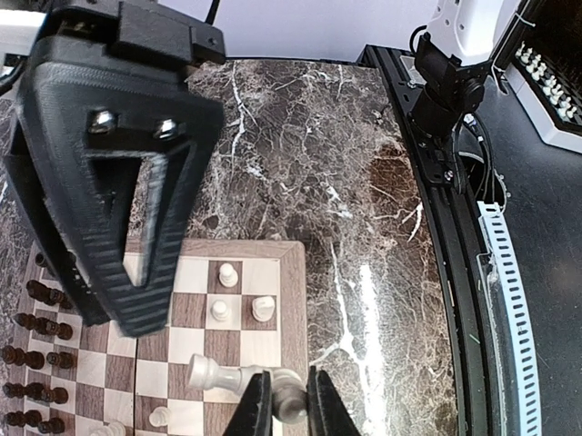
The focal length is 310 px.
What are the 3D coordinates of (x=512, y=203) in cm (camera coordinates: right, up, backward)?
(32.2, 2.2, -35.7)

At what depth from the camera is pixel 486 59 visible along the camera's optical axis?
0.248 m

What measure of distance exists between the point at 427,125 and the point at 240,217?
269 mm

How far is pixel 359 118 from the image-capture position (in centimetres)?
40.4

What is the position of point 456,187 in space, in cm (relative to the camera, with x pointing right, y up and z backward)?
(21.5, 4.0, -34.7)

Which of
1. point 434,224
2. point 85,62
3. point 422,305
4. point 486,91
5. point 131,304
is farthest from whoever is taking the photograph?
point 486,91

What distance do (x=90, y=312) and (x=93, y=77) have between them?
9.4cm

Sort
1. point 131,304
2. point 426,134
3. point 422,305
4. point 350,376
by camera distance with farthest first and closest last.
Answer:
1. point 426,134
2. point 422,305
3. point 350,376
4. point 131,304

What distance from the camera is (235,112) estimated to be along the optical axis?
1.286 ft

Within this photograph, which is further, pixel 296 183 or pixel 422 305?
pixel 296 183

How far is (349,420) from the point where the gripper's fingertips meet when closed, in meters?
0.033

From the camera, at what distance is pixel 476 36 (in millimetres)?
225

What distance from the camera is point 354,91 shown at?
0.432 meters

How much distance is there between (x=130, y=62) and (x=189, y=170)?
0.127 ft

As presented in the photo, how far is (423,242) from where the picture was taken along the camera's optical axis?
12.71 inches

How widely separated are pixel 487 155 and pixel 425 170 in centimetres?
12.3

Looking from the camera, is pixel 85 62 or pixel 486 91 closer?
pixel 85 62

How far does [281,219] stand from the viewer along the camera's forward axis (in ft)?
1.062

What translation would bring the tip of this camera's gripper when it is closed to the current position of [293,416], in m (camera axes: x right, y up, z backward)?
(0.000, 0.005, 0.025)

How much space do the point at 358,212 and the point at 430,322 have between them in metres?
0.141

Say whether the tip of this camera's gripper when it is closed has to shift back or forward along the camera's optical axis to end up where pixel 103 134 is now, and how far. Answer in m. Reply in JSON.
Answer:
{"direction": "back", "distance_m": 0.020}

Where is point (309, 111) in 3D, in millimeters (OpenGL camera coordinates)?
(35, 145, -402)

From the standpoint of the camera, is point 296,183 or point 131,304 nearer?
point 131,304

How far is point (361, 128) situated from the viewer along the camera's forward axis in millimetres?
394

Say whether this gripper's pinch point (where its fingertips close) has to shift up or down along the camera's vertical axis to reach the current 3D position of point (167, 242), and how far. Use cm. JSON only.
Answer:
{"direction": "up", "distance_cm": 4.7}

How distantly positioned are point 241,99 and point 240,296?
0.897 ft

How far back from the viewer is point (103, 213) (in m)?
0.073
